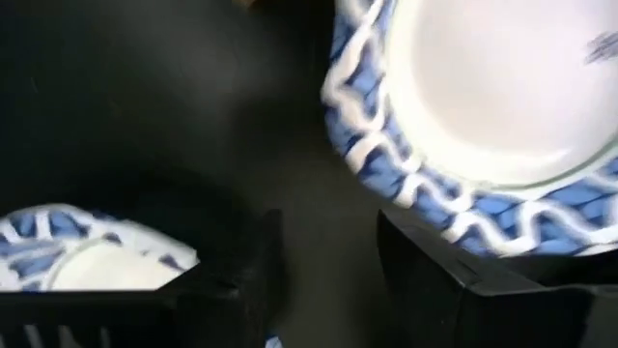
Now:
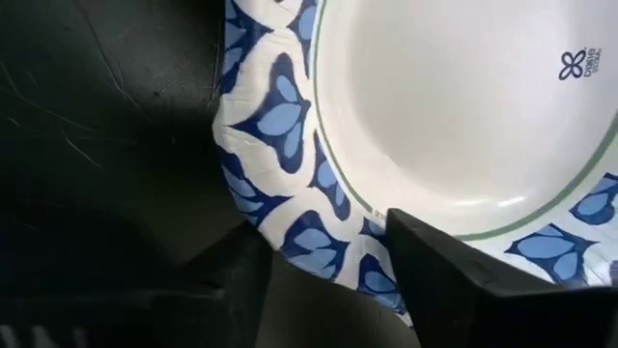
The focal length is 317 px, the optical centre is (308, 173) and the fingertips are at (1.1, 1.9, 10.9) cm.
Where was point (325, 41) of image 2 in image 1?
[397, 37]
